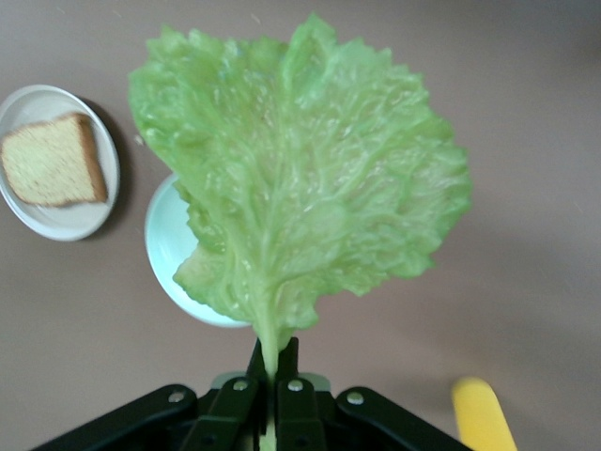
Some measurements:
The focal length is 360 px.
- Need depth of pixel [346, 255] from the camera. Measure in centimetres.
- 14.3 centimetres
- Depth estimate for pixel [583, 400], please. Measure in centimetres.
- 38.7 centimetres
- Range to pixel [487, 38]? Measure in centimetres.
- 35.0 centimetres
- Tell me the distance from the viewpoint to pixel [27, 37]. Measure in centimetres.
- 47.6 centimetres
